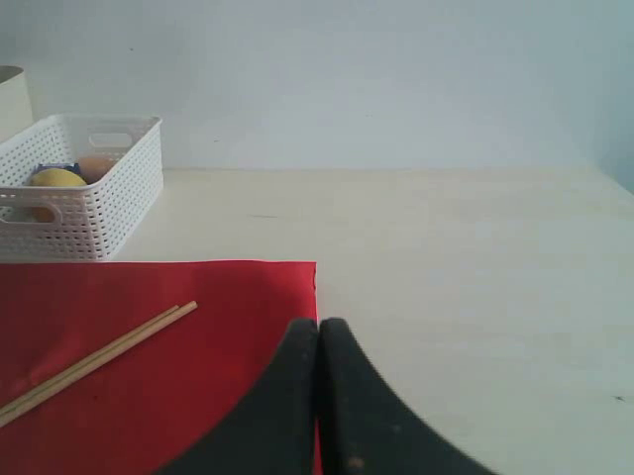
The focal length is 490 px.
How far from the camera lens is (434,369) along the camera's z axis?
0.373 metres

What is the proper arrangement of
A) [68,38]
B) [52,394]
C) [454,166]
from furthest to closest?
[454,166], [68,38], [52,394]

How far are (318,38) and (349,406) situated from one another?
58.5cm

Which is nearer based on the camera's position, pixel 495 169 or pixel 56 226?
pixel 56 226

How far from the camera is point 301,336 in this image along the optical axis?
10.4 centimetres

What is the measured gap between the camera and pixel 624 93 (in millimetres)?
646

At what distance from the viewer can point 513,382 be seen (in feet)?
1.198

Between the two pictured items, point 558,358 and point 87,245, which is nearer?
point 558,358

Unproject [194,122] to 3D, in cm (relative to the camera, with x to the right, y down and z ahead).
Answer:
(-16.4, -13.1, 66.4)

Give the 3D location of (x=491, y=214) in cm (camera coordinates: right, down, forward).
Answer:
(21.4, -0.5, 59.4)

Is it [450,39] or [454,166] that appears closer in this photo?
[450,39]

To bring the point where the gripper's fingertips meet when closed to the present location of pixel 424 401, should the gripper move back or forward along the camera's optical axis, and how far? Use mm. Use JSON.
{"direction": "forward", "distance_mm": 228}

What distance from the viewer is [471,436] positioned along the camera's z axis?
0.324 m

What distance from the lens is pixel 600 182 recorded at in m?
0.680

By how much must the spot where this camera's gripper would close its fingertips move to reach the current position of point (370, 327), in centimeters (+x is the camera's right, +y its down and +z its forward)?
(4.6, 5.8, 29.4)

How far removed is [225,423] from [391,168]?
650 mm

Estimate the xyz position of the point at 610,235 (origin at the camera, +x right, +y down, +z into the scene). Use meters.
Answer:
(0.333, 0.019, 0.556)

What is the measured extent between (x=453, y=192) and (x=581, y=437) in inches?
14.51

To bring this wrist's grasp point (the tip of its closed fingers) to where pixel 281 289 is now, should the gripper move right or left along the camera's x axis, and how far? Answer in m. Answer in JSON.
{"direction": "left", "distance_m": 0.030}

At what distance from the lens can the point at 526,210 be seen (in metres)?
0.606

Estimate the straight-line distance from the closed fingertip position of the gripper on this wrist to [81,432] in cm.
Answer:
26.9

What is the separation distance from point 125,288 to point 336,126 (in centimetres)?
36.0

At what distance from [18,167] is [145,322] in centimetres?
28.2

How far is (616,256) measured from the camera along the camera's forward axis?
1.698 ft

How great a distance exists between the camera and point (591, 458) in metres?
0.311

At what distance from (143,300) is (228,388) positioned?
125 mm

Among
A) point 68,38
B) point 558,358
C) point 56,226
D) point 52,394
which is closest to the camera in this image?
point 52,394
